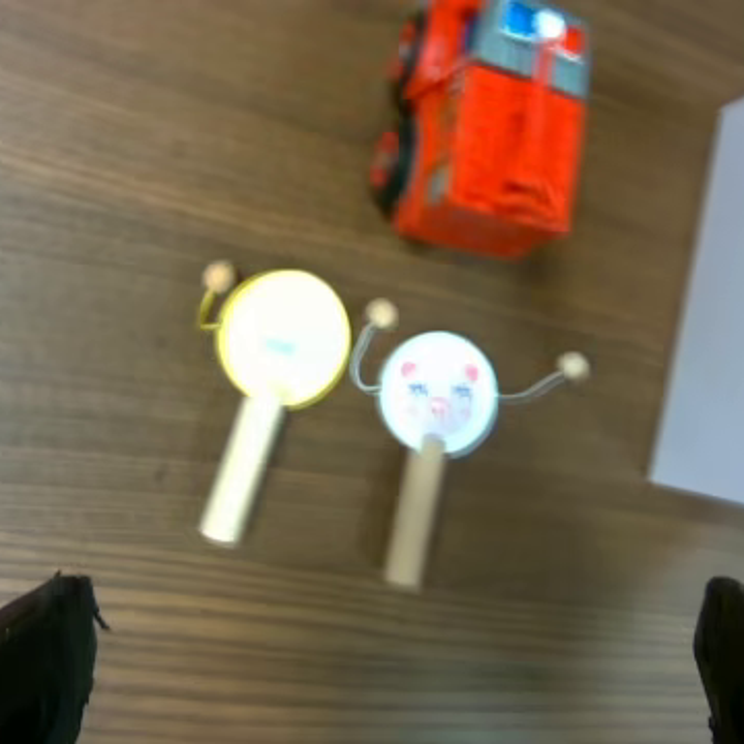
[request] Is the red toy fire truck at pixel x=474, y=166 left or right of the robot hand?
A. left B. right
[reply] B. right
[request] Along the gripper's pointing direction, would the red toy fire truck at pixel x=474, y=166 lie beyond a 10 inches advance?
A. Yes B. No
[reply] B. No
